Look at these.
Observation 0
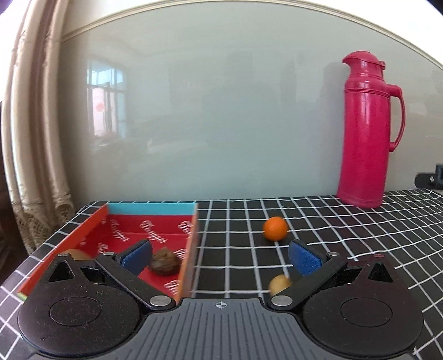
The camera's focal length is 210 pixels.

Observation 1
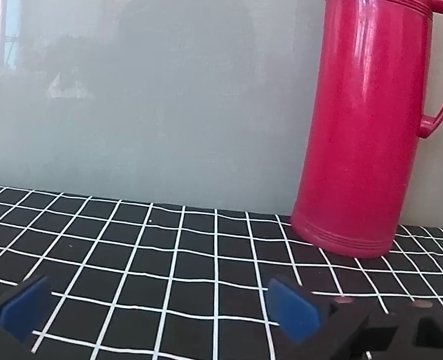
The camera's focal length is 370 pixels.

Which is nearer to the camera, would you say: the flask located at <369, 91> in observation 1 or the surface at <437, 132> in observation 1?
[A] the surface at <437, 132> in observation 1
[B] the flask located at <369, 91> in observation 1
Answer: [B] the flask located at <369, 91> in observation 1
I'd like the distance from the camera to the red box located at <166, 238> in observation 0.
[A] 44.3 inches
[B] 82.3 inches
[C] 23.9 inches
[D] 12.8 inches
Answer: [D] 12.8 inches
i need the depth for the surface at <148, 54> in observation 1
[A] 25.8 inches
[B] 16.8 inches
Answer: [B] 16.8 inches
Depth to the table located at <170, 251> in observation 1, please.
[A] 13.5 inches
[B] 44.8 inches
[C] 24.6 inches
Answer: [A] 13.5 inches
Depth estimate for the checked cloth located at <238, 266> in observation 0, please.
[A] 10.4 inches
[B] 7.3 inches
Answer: [A] 10.4 inches
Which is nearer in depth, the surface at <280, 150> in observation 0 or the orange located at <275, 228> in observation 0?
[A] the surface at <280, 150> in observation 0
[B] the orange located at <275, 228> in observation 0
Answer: [B] the orange located at <275, 228> in observation 0
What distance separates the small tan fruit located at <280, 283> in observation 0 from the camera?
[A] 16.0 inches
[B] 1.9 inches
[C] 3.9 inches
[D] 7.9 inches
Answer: [D] 7.9 inches
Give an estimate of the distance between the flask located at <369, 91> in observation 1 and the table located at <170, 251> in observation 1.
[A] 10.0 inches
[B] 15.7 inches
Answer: [A] 10.0 inches
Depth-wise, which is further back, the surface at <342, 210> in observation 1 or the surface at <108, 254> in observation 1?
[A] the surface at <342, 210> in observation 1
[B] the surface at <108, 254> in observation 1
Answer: [A] the surface at <342, 210> in observation 1
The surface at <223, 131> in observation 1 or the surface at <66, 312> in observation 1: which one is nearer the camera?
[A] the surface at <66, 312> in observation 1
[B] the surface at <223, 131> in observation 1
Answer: [A] the surface at <66, 312> in observation 1
